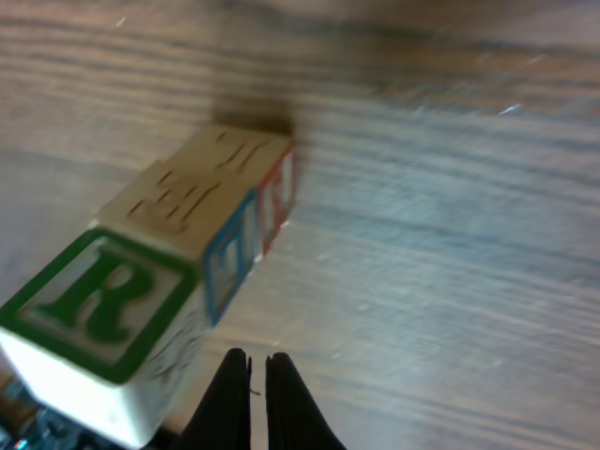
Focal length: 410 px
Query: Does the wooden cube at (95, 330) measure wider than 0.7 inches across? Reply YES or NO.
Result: YES
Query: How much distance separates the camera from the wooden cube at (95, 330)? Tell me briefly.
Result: Estimated at 3.0 inches.
